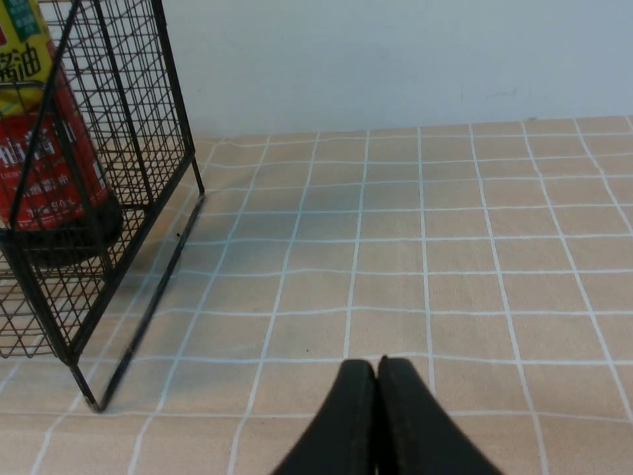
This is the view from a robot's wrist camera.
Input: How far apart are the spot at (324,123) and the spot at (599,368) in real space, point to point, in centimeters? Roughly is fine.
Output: 38 centimeters
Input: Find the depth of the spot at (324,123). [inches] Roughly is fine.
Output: 24 inches
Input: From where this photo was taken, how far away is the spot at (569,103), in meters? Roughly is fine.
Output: 0.57 meters
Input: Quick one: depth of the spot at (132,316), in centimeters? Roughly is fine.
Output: 40 centimeters
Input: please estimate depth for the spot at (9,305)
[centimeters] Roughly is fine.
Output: 42 centimeters
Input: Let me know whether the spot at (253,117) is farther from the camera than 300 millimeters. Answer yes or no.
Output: yes
